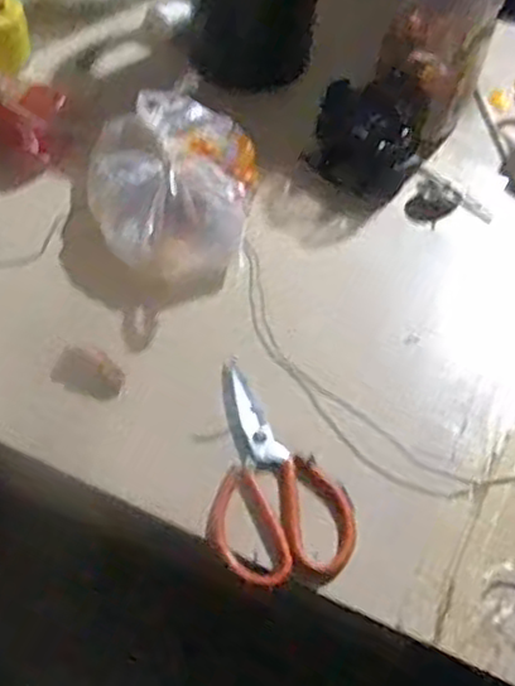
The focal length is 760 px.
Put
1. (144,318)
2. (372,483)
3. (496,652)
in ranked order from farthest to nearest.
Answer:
1. (144,318)
2. (372,483)
3. (496,652)

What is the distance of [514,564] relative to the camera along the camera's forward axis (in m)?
0.589

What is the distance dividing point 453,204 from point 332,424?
0.288 meters

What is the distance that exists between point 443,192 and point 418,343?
18.8 cm

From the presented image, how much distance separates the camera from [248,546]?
0.576 meters

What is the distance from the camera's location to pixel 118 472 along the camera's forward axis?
625 mm

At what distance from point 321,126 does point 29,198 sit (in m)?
0.312

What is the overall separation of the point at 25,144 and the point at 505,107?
0.524m

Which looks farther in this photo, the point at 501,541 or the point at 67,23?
the point at 67,23

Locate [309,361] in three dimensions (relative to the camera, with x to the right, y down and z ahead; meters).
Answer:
(0.046, 0.016, 0.683)

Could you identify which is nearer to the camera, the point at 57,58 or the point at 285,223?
the point at 285,223

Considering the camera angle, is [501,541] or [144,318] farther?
[144,318]

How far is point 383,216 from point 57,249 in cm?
32.7

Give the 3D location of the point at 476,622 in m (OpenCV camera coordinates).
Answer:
(0.156, 0.201, 0.565)

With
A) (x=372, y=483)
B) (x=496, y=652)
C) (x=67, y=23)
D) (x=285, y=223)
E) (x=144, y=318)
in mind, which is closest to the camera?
(x=496, y=652)

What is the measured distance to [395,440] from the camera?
25.55 inches

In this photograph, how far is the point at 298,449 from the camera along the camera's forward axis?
63.5 cm

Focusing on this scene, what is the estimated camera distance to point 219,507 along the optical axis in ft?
1.951

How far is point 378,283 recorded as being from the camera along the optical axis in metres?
0.738

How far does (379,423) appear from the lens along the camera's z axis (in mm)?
658

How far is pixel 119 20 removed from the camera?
921 mm

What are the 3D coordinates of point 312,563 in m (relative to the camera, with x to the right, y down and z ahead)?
(0.040, 0.165, 0.579)

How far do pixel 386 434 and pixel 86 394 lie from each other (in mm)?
258
